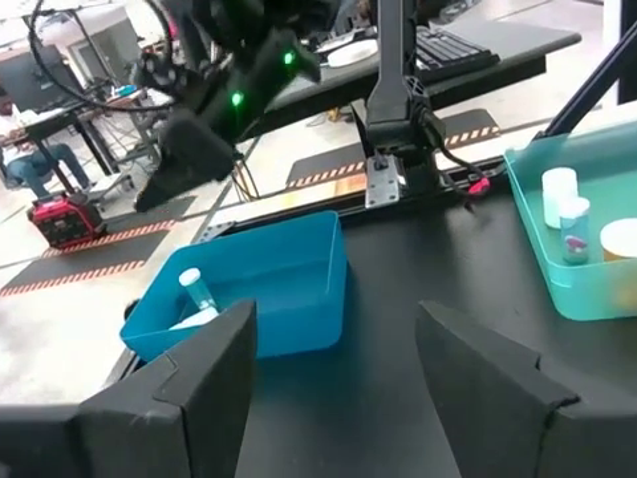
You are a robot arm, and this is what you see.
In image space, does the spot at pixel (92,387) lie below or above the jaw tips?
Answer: In the photo, the spot at pixel (92,387) is below the jaw tips.
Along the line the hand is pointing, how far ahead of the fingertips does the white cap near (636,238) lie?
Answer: 0.225 m more.
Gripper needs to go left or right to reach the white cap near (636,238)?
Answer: Should be right.
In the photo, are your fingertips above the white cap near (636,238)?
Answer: No.
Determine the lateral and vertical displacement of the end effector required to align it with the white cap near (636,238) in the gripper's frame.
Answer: The gripper should go 0.258 m right and 0.057 m down.
